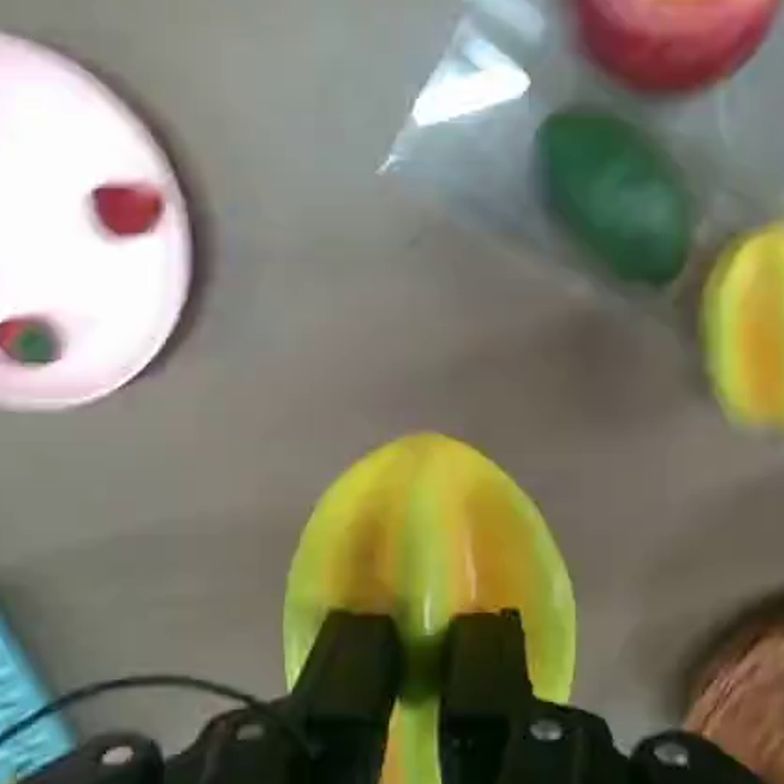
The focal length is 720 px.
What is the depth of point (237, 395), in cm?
45.1
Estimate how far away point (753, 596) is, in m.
0.508
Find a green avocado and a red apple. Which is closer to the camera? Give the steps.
Green avocado: pixel (615, 189), depth ~ 32.6 cm
Red apple: pixel (669, 28), depth ~ 23.4 cm
Compare the depths: 23.4 < 32.6
Closer to the camera: red apple
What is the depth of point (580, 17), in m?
0.249
